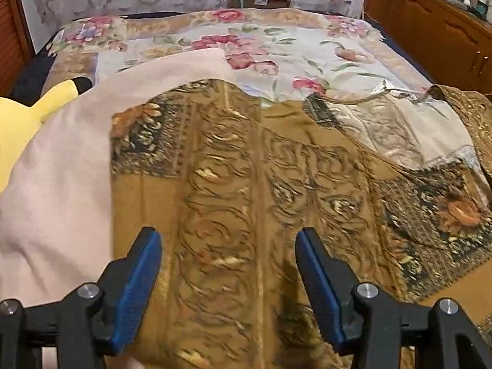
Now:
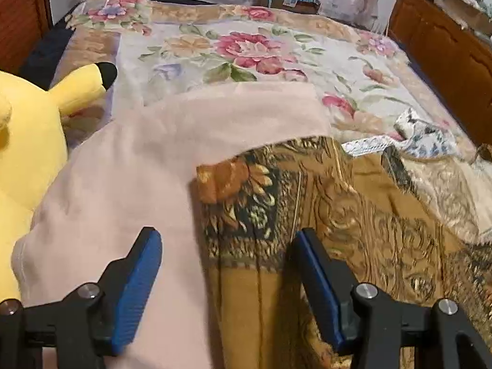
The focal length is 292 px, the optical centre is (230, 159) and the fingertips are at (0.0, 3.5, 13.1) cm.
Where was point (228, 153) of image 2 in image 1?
[134, 104]
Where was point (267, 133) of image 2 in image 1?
[168, 86]
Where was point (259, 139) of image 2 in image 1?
[160, 91]
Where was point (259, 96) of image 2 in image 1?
[170, 62]
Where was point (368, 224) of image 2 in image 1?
[260, 143]
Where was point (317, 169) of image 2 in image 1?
[202, 101]
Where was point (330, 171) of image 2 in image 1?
[214, 101]
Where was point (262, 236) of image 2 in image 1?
[146, 149]
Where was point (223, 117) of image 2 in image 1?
[135, 81]
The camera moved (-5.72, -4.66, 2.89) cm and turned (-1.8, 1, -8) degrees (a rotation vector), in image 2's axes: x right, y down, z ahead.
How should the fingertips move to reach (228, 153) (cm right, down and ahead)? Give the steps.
In image 1: (134, 104)
Lens distortion: small
Without the rotation = (134, 104) rotated by (1.8, -1, 8) degrees = (137, 81)
Shift in x = 137 - 228 = -91 px
Pixels from centre = 137 - 230 = -93 px
Depth = (focal length · move right - pixels from centre · move ahead) / shift = (292 · (-5.72) - (-93) · 2.89) / (-91) = (-1670.24 - (-268.77)) / (-91) = -1401.47 / (-91) = 15.4 cm
Right of the camera = (x - centre x) · depth / focal length = (228 - 230) · 15.4 / 292 = -0.1 cm
Down from the camera = (y - centre y) · depth / focal length = (153 - 159) · 15.4 / 292 = -0.3 cm
From the fingertips = (right, down, depth) - fingertips = (-0.1, -0.3, 15.4) - (0.0, 3.5, 13.1) = (-0.1, -3.8, 2.3) cm
Is that point where the fingertips would close? no
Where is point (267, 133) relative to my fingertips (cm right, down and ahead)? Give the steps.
In image 1: (168, 86)
Lens distortion: small
Without the rotation = (168, 86) rotated by (1.8, -1, 8) degrees = (174, 68)
Shift in x = 174 - 267 = -93 px
Pixels from centre = 174 - 230 = -56 px
Depth = (focal length · move right - pixels from centre · move ahead) / shift = (292 · (-5.72) - (-56) · 2.89) / (-93) = (-1670.24 - (-161.84)) / (-93) = -1508.4 / (-93) = 16.2 cm
Right of the camera = (x - centre x) · depth / focal length = (267 - 230) · 16.2 / 292 = 2.1 cm
Down from the camera = (y - centre y) · depth / focal length = (133 - 159) · 16.2 / 292 = -1.4 cm
From the fingertips = (right, down, depth) - fingertips = (2.1, -1.4, 16.2) - (0.0, 3.5, 13.1) = (2.1, -4.9, 3.1) cm
Is that point where the fingertips would close? no
